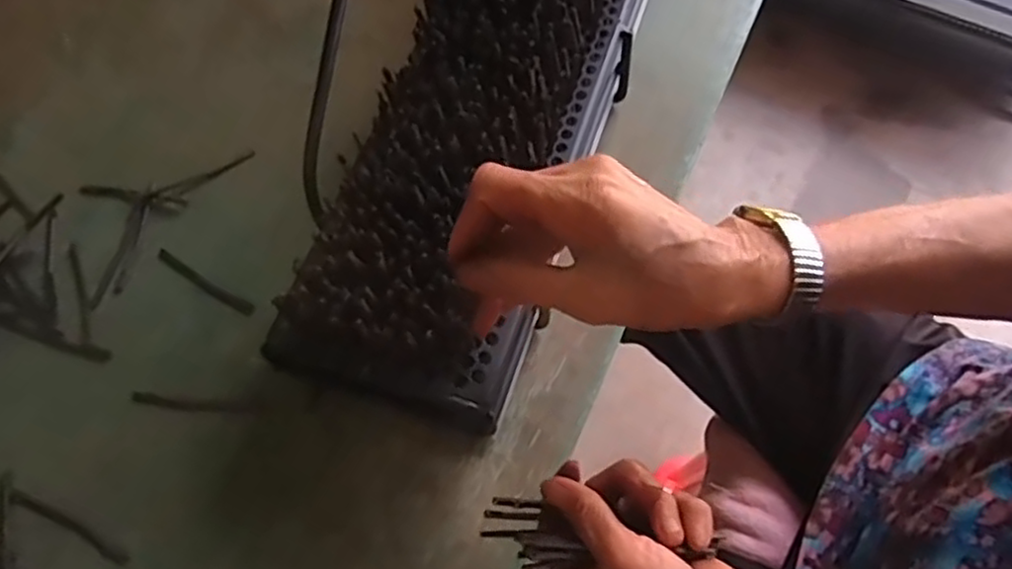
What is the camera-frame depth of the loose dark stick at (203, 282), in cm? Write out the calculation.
Edge pixels: (158, 254), (253, 313)
Physical size across the view: about 8.6 cm
Size in pixels = sqrt((253 - 158)^2 + (313 - 254)^2) = 112 px
Focal length: about 700 px
Distance from the camera = focal length * physical size / size in pixels = 700 * 8.6 / 112 = 53.8 cm
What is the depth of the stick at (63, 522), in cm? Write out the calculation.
Edge pixels: (9, 494), (129, 560)
Physical size across the view: about 9.0 cm
Size in pixels = sqrt((129 - 9)^2 + (560 - 494)^2) = 137 px
Distance from the camera = focal length * physical size / size in pixels = 700 * 9.0 / 137 = 46.0 cm
